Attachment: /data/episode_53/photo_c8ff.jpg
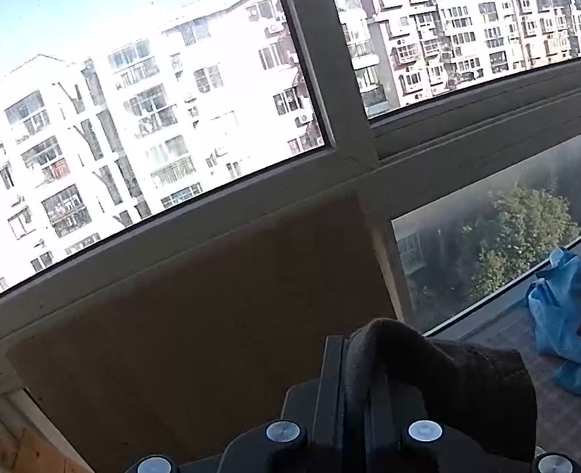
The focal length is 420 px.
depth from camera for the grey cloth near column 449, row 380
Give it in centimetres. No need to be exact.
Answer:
11
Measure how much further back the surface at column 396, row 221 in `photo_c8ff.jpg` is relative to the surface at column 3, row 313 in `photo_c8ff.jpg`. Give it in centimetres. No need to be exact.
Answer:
20
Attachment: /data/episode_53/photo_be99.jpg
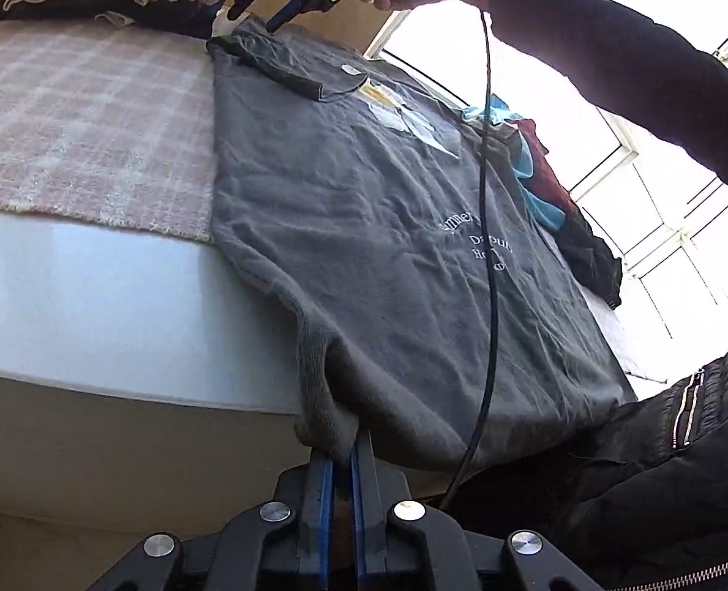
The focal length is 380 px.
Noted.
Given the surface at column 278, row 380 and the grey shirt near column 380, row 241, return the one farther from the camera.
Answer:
grey shirt near column 380, row 241
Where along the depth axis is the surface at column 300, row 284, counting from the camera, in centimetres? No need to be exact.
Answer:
17
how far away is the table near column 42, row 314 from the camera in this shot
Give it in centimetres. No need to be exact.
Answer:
10
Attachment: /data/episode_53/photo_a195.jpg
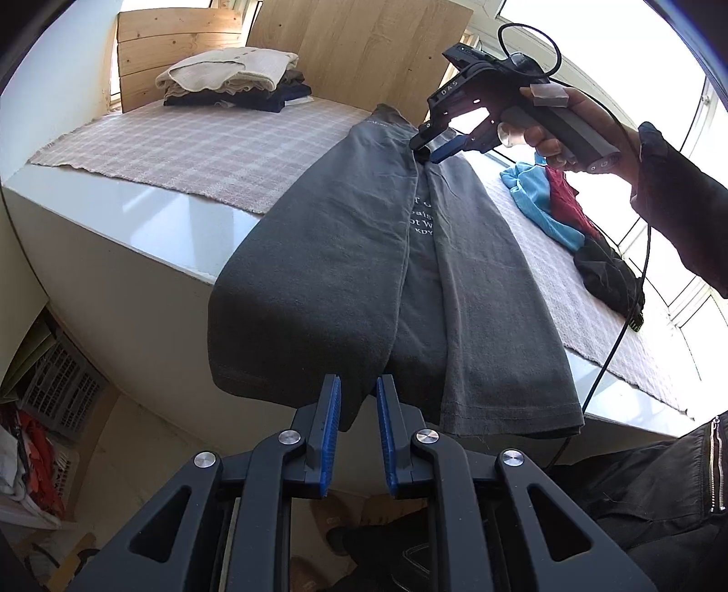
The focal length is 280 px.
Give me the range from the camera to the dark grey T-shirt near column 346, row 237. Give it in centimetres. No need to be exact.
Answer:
19
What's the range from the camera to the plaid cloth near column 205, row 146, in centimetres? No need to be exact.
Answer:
24
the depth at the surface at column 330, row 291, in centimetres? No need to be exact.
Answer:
16
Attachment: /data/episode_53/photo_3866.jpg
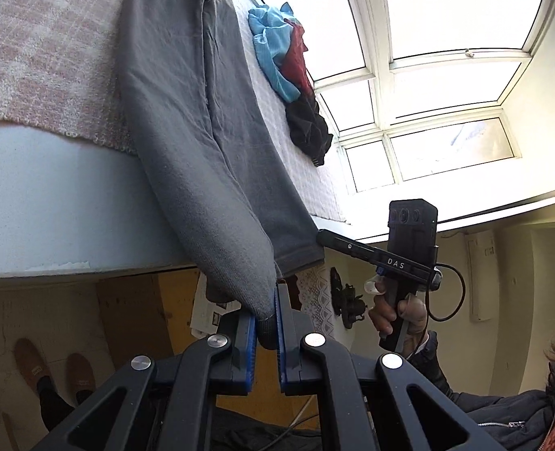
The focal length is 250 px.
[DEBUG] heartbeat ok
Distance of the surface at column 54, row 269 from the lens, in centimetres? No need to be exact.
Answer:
8
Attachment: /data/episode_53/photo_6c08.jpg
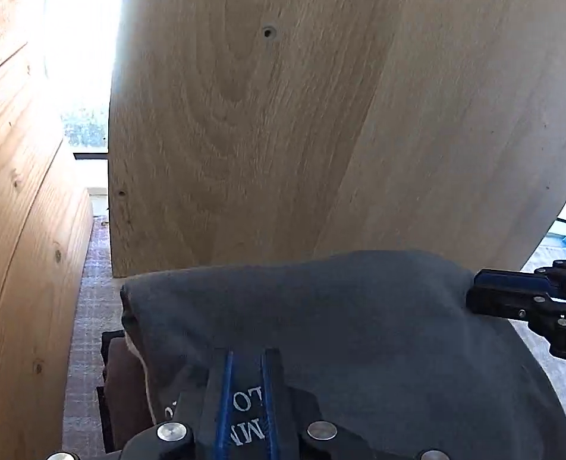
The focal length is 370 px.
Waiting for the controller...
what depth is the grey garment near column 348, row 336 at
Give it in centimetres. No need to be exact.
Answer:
14
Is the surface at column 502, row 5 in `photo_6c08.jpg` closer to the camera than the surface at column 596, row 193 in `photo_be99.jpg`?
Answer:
Yes.
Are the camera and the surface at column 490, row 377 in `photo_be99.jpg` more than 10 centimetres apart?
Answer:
Yes.
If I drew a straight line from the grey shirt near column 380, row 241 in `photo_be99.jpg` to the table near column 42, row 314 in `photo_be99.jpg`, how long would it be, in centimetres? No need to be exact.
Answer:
18
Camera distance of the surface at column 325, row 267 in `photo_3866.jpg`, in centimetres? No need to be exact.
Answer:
110
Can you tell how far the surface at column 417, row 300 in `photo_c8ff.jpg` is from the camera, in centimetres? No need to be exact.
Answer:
77
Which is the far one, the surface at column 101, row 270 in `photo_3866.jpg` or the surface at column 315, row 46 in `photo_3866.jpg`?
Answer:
surface at column 315, row 46 in `photo_3866.jpg`
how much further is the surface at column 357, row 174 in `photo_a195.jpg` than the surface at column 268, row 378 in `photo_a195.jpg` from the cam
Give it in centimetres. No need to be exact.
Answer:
11
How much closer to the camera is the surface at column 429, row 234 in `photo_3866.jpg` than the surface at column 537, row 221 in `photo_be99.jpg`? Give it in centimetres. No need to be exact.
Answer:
30
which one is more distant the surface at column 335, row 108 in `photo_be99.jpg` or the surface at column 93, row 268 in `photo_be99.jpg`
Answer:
surface at column 335, row 108 in `photo_be99.jpg`
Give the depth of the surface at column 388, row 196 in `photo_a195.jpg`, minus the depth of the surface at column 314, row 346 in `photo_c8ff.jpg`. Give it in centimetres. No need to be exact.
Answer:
-35
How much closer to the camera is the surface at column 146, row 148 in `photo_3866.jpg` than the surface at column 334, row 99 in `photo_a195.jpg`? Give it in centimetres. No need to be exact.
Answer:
40
